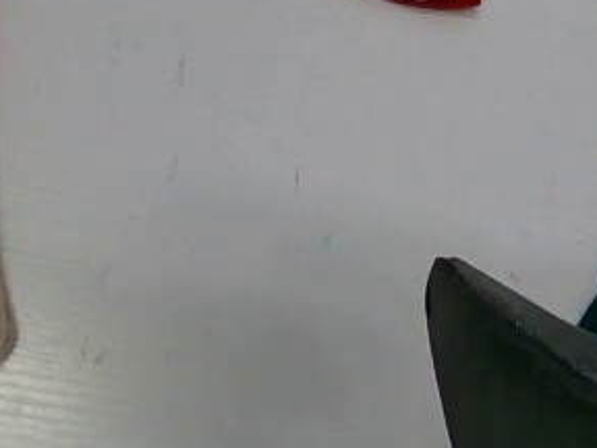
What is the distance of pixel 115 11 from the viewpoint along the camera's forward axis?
431mm

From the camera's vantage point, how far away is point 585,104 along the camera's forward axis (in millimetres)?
497

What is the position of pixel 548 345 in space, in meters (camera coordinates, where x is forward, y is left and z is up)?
(0.105, -0.031, -0.015)

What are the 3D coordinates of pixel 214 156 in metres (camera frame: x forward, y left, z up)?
(0.418, 0.044, 0.035)

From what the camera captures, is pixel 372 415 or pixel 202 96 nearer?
pixel 372 415

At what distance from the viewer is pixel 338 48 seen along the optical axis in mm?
462

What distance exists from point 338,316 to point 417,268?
0.052m

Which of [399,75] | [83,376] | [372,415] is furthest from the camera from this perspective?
[399,75]

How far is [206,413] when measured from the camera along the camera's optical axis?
0.375m

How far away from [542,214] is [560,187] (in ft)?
0.074

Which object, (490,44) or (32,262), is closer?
(32,262)

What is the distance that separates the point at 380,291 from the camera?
41.9cm

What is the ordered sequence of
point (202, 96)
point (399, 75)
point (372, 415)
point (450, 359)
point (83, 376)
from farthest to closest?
point (399, 75), point (202, 96), point (372, 415), point (83, 376), point (450, 359)

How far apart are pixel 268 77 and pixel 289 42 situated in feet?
0.089

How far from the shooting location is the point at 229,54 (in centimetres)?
44.1

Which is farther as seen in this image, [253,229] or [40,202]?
[253,229]

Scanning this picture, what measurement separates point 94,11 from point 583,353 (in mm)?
379

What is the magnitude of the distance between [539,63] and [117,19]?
0.253m

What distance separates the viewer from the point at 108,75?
16.41 inches

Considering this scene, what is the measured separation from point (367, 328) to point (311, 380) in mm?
40

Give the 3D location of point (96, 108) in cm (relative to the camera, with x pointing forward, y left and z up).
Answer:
(40.9, 10.4, 5.9)

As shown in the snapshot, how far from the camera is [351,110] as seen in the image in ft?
1.477

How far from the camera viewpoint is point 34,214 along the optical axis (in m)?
0.382
